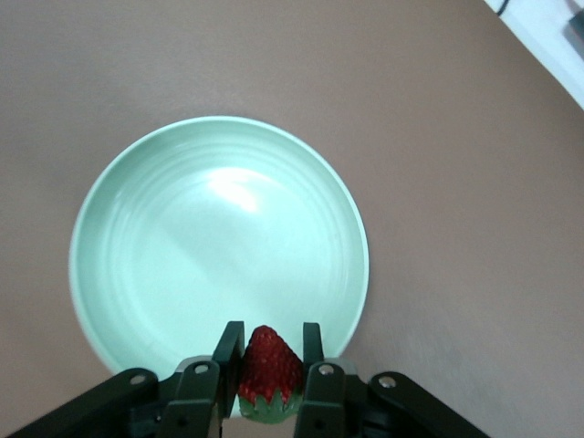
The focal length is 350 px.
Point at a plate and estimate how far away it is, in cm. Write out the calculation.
Position in the image: (217, 223)
Edge pixels: (69, 262), (362, 225)
Apparent size = sqrt((362 - 69)^2 + (262 - 225)^2) = 295 px
True size ≈ 19.7 cm
Depth = focal length * true size / apparent size = 350 * 19.7 / 295 = 23.4 cm
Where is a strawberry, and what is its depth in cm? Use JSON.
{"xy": [270, 380], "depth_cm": 12.8}
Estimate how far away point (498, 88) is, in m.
0.260
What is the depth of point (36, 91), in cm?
25.9
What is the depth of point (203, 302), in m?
0.252
